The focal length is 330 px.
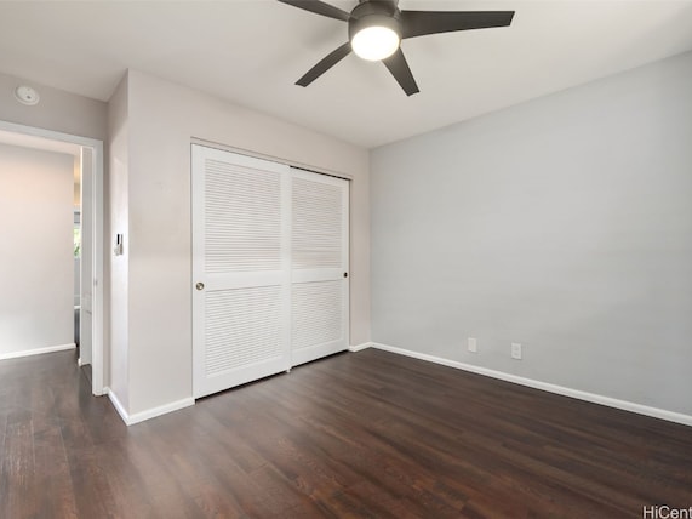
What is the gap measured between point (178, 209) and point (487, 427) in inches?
110

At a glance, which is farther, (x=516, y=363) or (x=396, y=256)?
(x=396, y=256)

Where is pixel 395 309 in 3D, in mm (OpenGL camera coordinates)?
(608, -608, -3982)

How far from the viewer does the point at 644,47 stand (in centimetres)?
215

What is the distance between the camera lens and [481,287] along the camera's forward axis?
3224 millimetres

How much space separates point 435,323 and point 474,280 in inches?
25.7

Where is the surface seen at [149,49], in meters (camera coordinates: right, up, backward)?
(-1.28, 1.38, -2.20)

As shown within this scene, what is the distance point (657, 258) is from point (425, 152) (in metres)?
2.24

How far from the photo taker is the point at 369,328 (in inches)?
168

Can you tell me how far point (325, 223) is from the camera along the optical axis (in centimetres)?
380

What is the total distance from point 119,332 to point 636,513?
3344 mm

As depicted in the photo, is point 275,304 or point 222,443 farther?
point 275,304

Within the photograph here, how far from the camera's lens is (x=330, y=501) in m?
1.59

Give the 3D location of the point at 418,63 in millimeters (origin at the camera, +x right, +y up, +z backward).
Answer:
(521, 1393, -2337)

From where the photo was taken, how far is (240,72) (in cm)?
247

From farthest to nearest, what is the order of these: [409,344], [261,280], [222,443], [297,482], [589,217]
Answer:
1. [409,344]
2. [261,280]
3. [589,217]
4. [222,443]
5. [297,482]

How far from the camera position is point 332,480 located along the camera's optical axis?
5.72 feet

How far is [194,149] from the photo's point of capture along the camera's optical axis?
8.96 feet

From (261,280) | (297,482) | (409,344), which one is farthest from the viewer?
(409,344)

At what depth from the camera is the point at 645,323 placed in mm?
2355

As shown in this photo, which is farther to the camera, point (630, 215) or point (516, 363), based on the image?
point (516, 363)

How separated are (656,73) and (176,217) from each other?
3.70 m

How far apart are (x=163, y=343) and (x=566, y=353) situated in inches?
127
